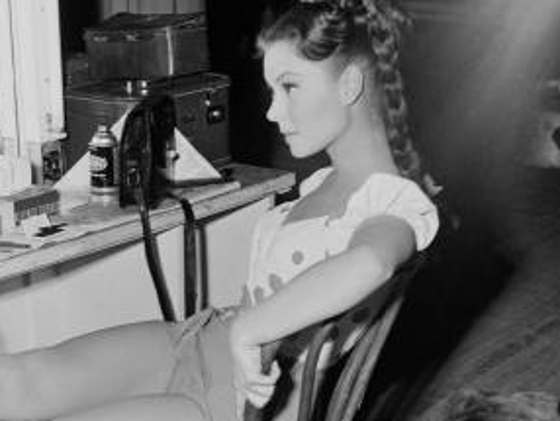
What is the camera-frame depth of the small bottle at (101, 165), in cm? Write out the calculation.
Opposite edges: (101, 125), (104, 196)
True span across the line of sight ≈ 15.3 cm
Apparent span = √((104 - 101)² + (196 - 125)²) = 71 px
Focal length ≈ 1320 px
Distance = focal length · true span / apparent span = 1320 · 15.3 / 71 = 284.5 cm
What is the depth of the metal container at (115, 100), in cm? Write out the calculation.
Opposite edges: (64, 121), (229, 121)
True span across the line of sight ≈ 38.2 cm
Apparent span = 229 - 64 = 165 px
Distance = focal length · true span / apparent span = 1320 · 38.2 / 165 = 305.6 cm
